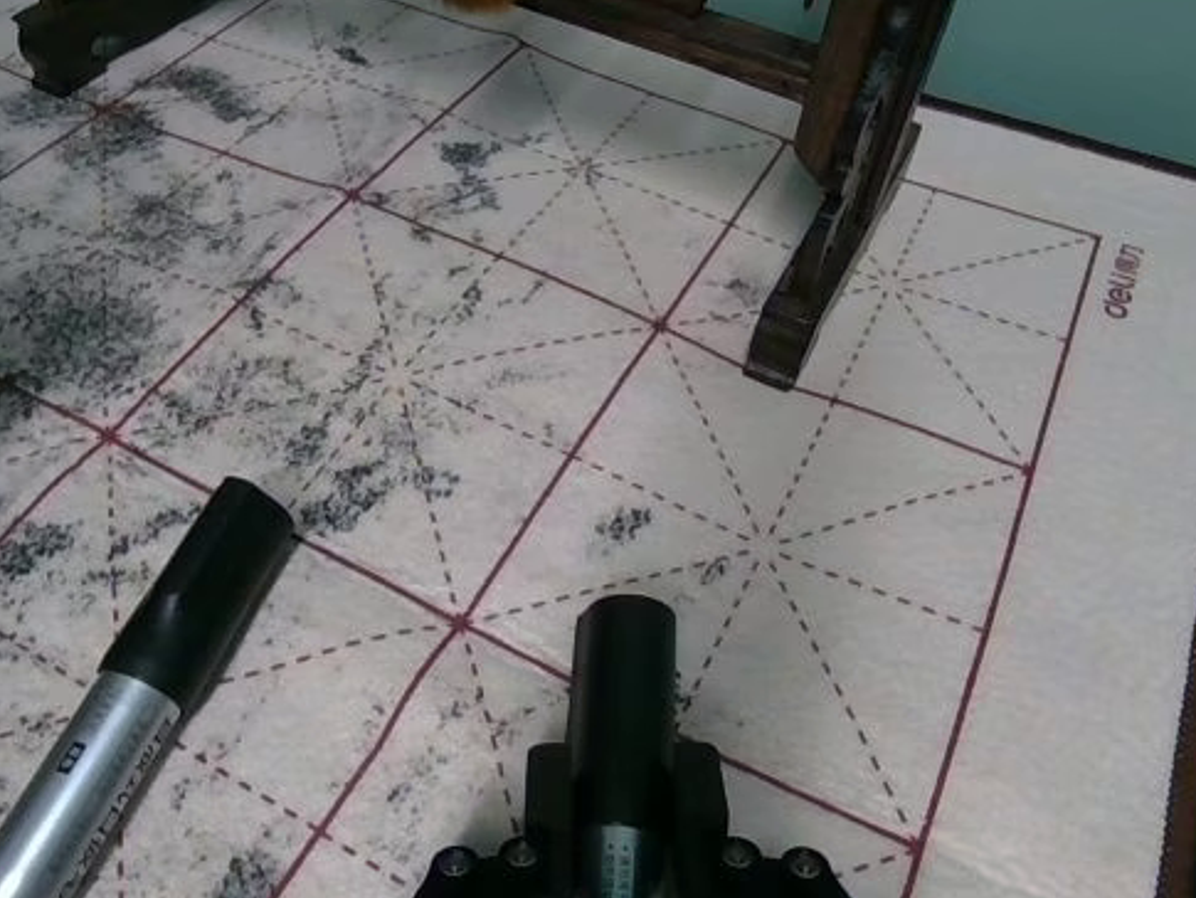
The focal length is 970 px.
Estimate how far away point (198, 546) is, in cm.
19.3
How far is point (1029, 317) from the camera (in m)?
0.263
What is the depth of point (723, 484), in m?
0.228
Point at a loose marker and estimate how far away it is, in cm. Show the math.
Position in the image: (114, 751)
Opposite edges: (43, 765), (124, 817)
Size in the image = √((124 − 43)² + (817 − 765)²) = 96 px
Actual size ≈ 1.7 cm
Distance from the camera = focal length × actual size / size in the image = 970 × 1.7 / 96 = 17.2 cm
